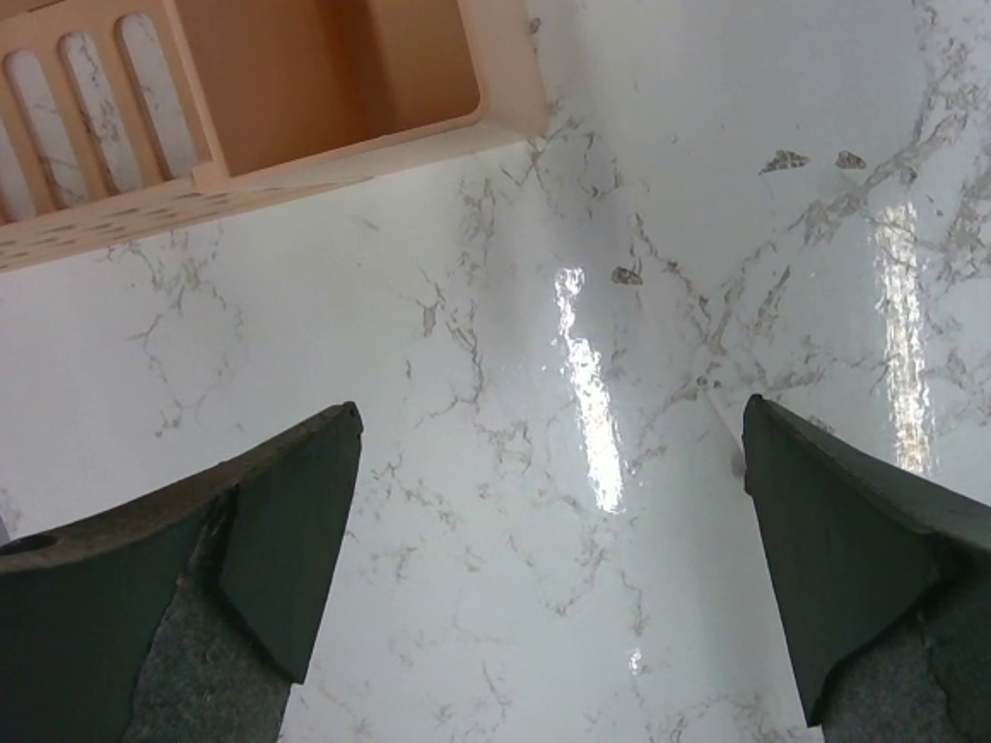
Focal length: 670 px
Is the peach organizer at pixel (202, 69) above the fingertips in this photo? Yes
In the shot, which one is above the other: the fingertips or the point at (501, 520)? The fingertips
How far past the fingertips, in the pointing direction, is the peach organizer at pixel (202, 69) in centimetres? Around 5.7 cm
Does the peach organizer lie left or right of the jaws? Left
